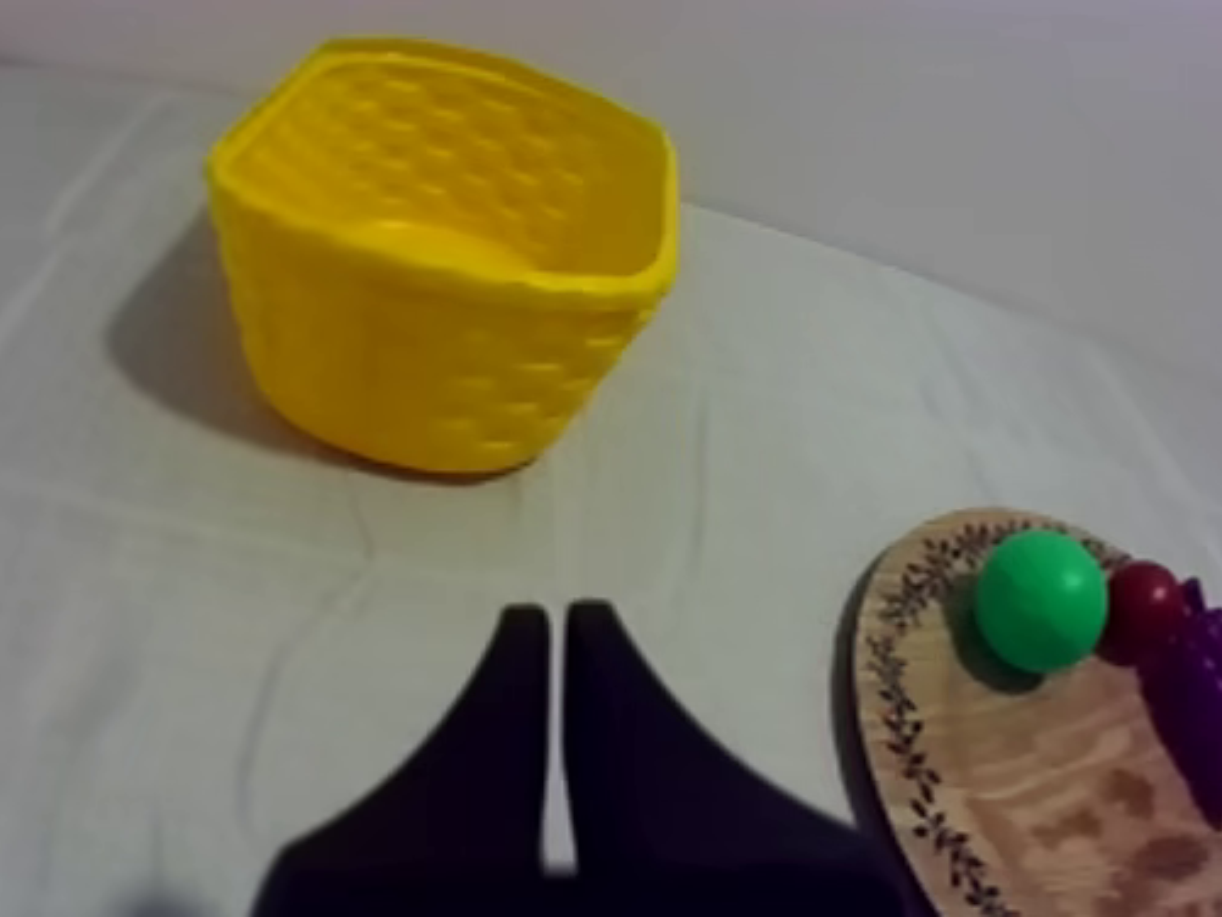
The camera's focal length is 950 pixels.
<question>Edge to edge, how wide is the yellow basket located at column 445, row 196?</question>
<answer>Maybe 176mm.</answer>
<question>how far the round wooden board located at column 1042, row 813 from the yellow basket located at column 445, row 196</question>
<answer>~447mm</answer>
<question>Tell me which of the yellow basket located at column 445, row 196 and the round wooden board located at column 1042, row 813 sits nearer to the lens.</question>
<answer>The round wooden board is nearer the lens.</answer>
